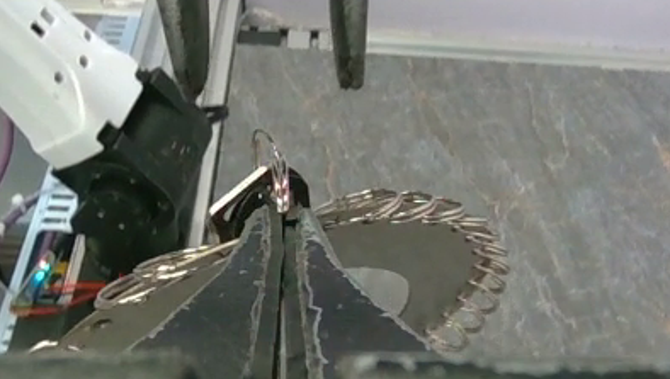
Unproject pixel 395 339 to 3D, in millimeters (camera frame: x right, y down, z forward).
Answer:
(7, 17, 85)

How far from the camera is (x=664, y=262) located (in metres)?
0.561

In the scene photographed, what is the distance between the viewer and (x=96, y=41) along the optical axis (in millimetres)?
395

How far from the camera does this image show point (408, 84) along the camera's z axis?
0.653 meters

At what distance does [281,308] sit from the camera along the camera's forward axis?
0.098m

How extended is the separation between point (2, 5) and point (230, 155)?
0.257 m

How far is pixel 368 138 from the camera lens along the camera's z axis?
23.99 inches

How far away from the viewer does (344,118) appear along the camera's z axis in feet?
2.038

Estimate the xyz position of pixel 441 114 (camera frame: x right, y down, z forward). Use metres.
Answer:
(0.090, -0.065, 0.632)

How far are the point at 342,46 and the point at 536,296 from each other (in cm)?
43.2

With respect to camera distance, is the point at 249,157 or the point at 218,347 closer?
the point at 218,347

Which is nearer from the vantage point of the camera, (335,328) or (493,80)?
(335,328)

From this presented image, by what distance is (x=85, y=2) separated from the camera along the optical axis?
679mm

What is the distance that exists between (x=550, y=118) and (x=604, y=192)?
0.083m

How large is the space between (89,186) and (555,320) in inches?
12.80

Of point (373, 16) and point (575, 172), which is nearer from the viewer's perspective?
point (575, 172)

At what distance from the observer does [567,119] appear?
2.102 ft
